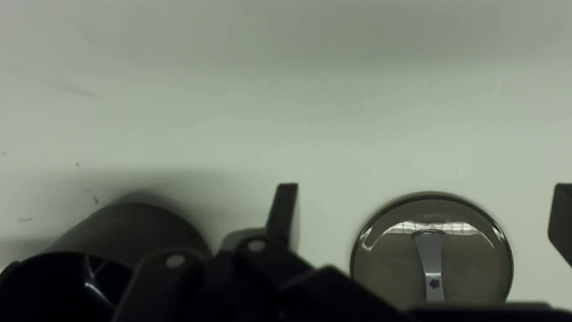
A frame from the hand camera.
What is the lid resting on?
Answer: The lid is resting on a white surface.
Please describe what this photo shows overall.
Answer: A black gripper reaches over a plain white surface. A round, shiny lid with a grey handle sits between its fingers, and a dark, rounded object is at the lower left.
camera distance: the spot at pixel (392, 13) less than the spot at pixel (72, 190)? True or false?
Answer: true
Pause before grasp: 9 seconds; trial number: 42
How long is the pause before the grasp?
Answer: 9 seconds
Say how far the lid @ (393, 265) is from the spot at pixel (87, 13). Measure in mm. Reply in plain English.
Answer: Roughly 269 mm.
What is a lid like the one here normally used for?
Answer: It is used to cover a pot or pan while cooking.
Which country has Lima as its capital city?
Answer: Peru
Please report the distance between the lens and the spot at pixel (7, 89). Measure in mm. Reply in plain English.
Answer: 343 mm.
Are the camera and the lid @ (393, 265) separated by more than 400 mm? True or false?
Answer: false
